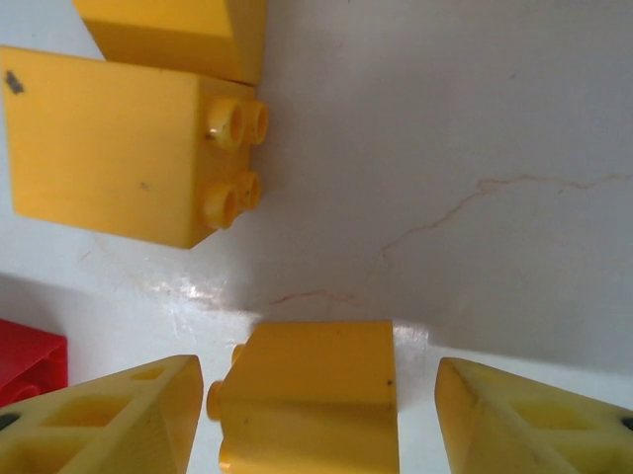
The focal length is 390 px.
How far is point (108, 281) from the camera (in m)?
0.117
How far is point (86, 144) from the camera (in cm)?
7.1
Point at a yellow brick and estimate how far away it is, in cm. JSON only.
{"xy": [203, 37], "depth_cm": 7.2}
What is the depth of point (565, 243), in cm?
9.2
